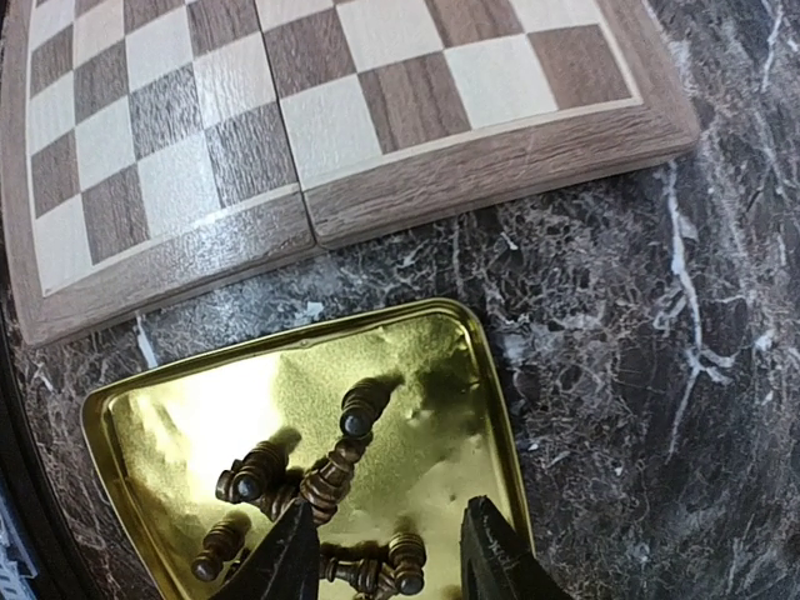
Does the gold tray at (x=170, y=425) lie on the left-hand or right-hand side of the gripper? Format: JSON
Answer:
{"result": "left"}
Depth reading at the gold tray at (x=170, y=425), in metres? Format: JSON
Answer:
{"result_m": 0.161}
